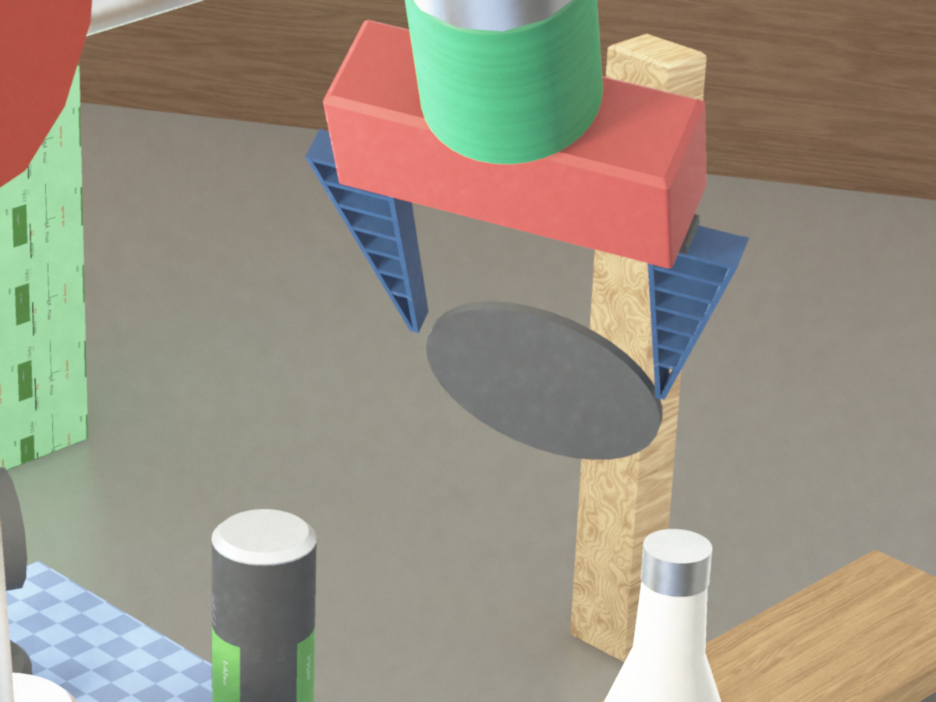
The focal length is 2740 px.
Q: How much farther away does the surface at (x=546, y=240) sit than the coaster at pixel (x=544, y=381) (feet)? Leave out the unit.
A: 10.4
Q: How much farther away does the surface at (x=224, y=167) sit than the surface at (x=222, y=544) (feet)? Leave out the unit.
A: 10.4
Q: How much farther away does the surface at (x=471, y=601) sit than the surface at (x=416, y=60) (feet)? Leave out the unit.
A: 7.7
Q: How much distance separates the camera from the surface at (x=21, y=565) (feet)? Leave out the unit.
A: 4.6
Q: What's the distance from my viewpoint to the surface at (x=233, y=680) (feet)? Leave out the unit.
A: 4.6
